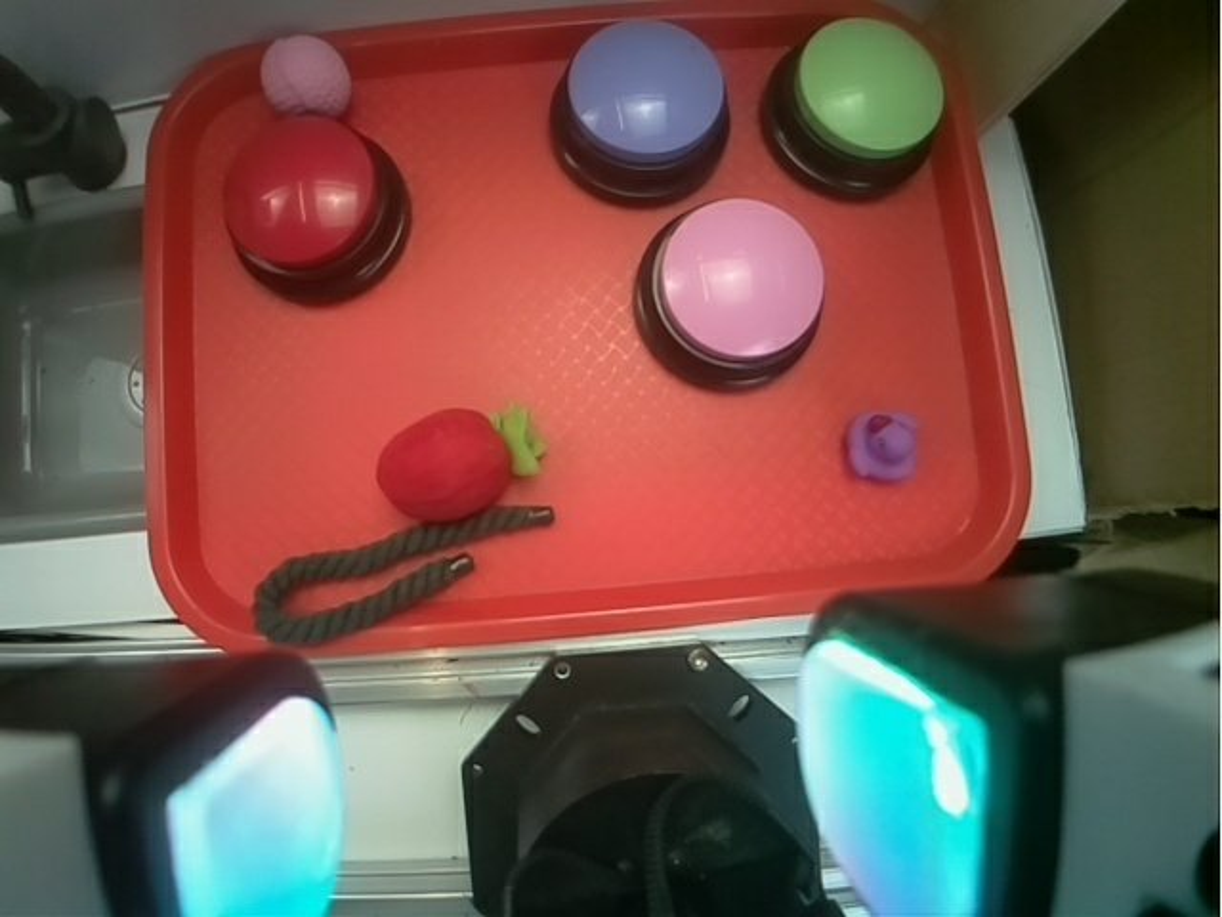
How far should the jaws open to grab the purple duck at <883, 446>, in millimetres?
Approximately 29 millimetres.

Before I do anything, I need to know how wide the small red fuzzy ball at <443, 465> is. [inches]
Approximately 2.1 inches.

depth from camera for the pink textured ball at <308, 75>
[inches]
Approximately 10.8 inches.

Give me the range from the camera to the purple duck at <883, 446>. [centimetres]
Approximately 27.9 centimetres.

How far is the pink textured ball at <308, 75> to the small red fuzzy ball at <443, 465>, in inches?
Approximately 7.6 inches.

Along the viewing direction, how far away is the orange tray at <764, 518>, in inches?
Approximately 11.6 inches.

